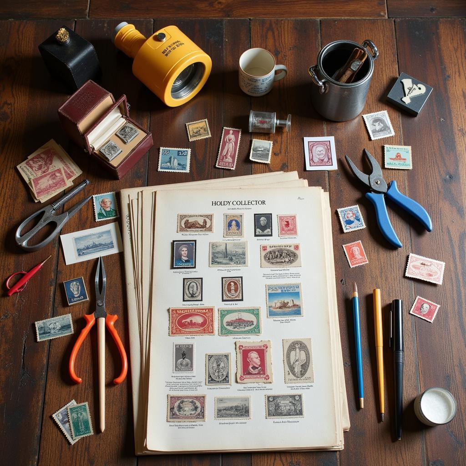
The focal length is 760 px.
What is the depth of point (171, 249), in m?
0.831
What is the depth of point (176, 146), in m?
0.888
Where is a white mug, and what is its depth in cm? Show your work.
Location: (259, 72)
Opposite edges: (255, 96), (262, 48)
Apparent size = √((262 − 255)² + (96 − 48)²) = 49 px
True size ≈ 5.6 cm
Depth = focal length × true size / apparent size = 760 × 5.6 / 49 = 86.9 cm
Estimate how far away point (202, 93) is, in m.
0.912
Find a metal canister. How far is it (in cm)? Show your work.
Location: (341, 92)
Opposite edges: (330, 119), (352, 41)
Apparent size = √((352 − 330)² + (119 − 41)²) = 81 px
True size ≈ 9.1 cm
Depth = focal length × true size / apparent size = 760 × 9.1 / 81 = 85.4 cm
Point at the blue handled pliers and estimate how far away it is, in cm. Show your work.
Location: (391, 195)
Opposite edges: (346, 155), (428, 231)
Apparent size = √((428 − 346)² + (231 − 155)²) = 112 px
True size ≈ 12.3 cm
Depth = focal length × true size / apparent size = 760 × 12.3 / 112 = 83.5 cm
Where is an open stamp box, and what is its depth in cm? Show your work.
Location: (104, 128)
Opposite edges: (71, 96), (137, 160)
Apparent size = √((137 − 71)² + (160 − 96)²) = 92 px
True size ≈ 10.4 cm
Depth = focal length × true size / apparent size = 760 × 10.4 / 92 = 85.9 cm
